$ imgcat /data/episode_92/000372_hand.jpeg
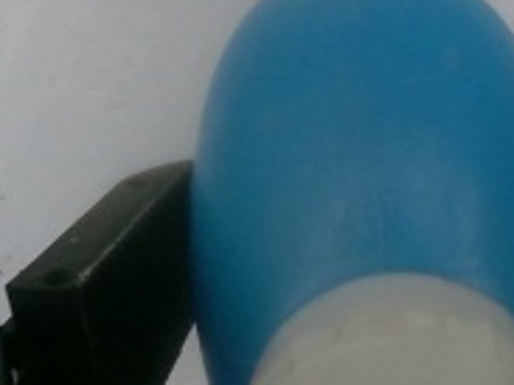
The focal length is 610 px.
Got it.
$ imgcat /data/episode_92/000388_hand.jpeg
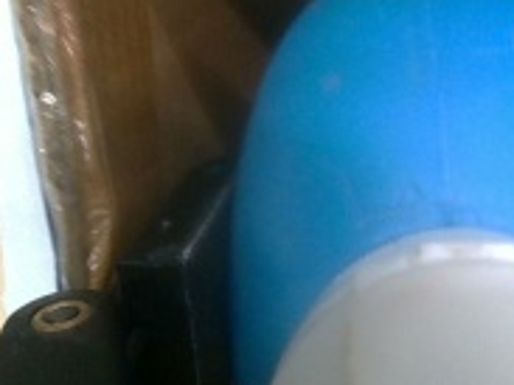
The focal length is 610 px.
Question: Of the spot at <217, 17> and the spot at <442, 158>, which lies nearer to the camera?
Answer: The spot at <442, 158>

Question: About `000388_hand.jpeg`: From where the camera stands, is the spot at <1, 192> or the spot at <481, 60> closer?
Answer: The spot at <481, 60>

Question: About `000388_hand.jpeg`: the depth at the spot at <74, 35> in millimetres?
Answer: 80 millimetres

